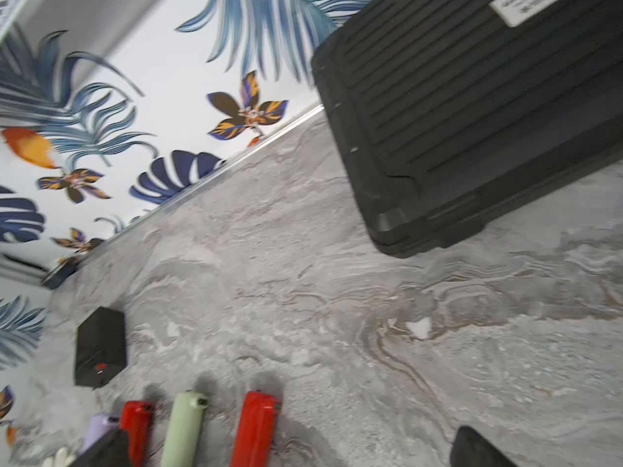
Question: Is the black box near (100, 338) small enough across to fit a 17 cm opening?
Answer: yes

Question: Find the distance between the black case near (475, 112) and the red flashlight near (136, 416). A rough figure will do.
Answer: approximately 50 cm

Question: Given the black box near (100, 338) and the black case near (475, 112), return the one farther from the camera.
Answer: the black box

